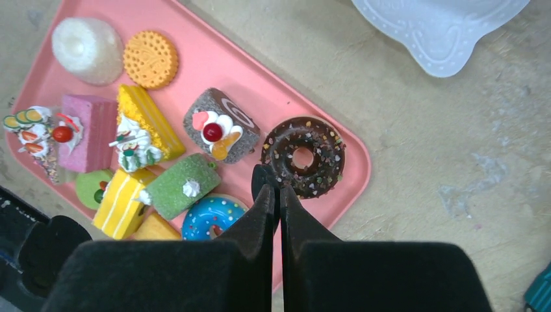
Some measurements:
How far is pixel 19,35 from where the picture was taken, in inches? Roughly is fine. 11 inches
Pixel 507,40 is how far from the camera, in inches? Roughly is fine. 8 inches
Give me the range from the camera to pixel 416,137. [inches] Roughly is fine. 9 inches
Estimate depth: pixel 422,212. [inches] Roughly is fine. 10 inches
